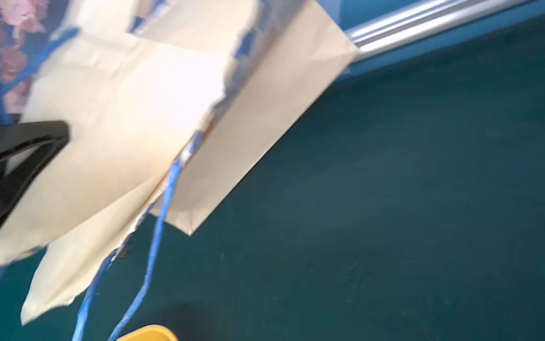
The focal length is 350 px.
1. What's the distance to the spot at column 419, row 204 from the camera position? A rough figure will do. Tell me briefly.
44 cm.
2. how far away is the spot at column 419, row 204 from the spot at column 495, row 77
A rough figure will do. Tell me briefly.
~19 cm
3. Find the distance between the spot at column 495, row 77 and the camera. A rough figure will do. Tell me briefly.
Maybe 51 cm.
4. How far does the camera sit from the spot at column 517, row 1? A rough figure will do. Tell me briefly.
That's 51 cm.
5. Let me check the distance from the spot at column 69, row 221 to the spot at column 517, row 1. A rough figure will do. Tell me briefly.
It's about 55 cm.
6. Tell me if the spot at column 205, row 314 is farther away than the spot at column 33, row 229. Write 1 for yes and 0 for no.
1
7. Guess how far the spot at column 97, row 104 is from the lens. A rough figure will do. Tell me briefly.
Roughly 22 cm from the viewpoint.
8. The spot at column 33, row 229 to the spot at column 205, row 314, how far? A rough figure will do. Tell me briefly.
Estimated: 28 cm.
